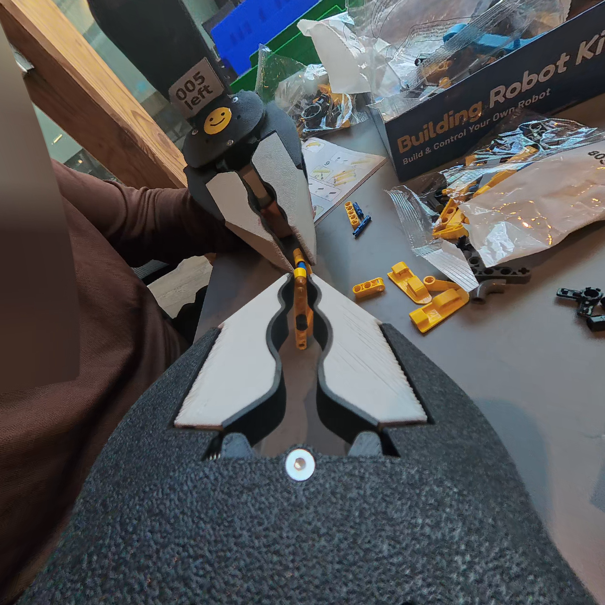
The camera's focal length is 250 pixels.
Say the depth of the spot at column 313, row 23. The depth is 8.8 inches.
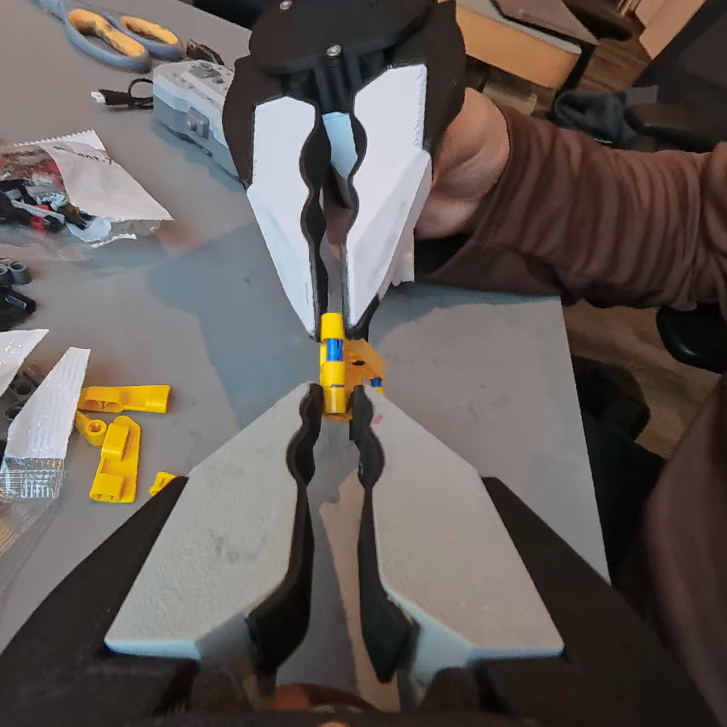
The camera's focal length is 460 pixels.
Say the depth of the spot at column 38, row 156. The depth is 10.0 inches.
